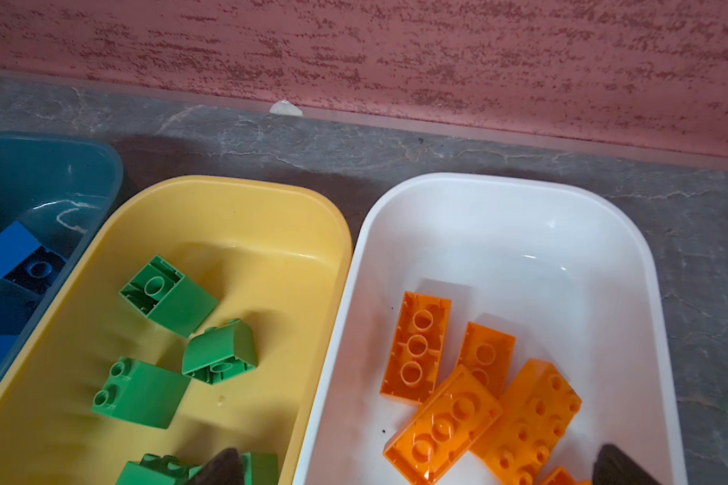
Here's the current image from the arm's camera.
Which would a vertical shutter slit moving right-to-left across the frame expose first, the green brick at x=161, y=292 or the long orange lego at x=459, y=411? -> the long orange lego
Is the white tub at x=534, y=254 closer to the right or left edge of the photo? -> right
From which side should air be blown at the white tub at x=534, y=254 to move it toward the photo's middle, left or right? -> right
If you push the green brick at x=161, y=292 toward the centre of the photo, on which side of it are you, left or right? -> left
